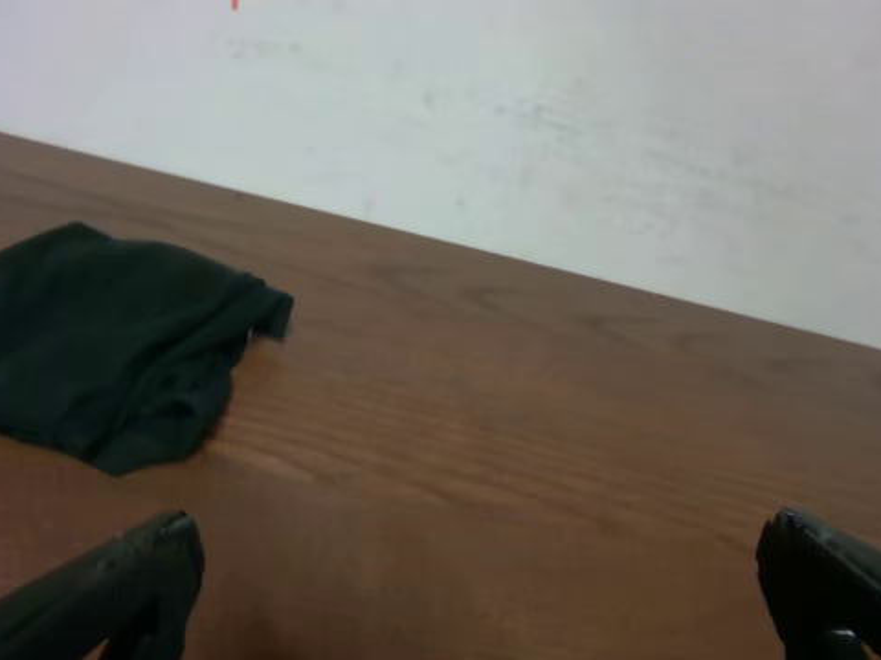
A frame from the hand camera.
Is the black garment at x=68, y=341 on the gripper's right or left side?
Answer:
Left.
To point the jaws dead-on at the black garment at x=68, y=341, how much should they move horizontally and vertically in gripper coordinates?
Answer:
Left 217mm and down 68mm.
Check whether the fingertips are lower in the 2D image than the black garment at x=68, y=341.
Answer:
Yes.
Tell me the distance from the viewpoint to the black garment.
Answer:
308mm.
